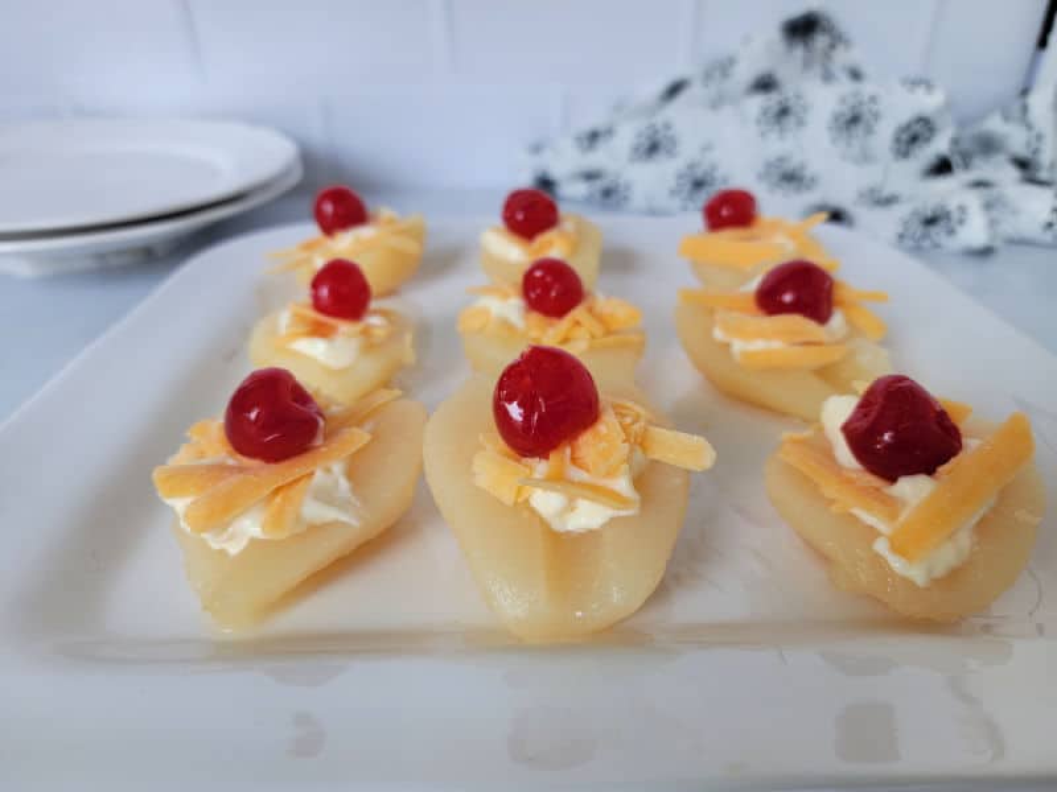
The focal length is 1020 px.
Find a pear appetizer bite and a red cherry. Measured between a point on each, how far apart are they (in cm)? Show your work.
Pear appetizer bite: pixel (559, 494), depth: about 19.8 cm
Red cherry: pixel (900, 429), depth: about 19.8 cm
Difference across the image: about 6.7 cm
Depth difference = 19.8 - 19.8 = 0.0 cm
Distance = sqrt(difference across the image^2 + depth difference^2) = sqrt(6.7^2 + 0.0^2) = 6.7 cm
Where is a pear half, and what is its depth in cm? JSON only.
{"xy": [880, 578], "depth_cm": 19.4}
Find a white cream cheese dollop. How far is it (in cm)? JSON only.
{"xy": [312, 512], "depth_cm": 20.3}
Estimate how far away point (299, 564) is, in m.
0.200
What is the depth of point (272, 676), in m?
0.178
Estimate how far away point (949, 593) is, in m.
0.190
